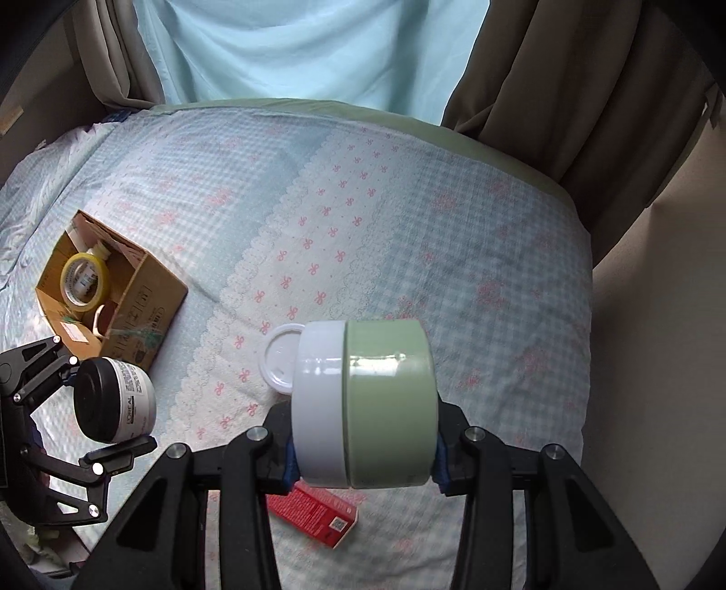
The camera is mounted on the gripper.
Guess how far the checked bedspread at pixel (x=408, y=226) is from the lens. I need it in inches.
Answer:
14.2 inches
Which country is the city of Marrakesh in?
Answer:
Marrakesh is in Morocco.
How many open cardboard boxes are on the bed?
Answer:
There is one open cardboard box on the bed.
point (x=191, y=362) further from lens than the red packet at pixel (x=317, y=513)
Answer:
yep
Work out how far the white lid at pixel (x=281, y=360) is from the camera's viewpoint. I need it in inches.
Answer:
9.8 inches
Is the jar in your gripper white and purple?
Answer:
No, it's white and green.
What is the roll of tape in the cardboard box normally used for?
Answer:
It is used for sticking things together or sealing packages.
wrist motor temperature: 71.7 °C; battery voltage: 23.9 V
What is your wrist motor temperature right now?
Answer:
71.7 °C
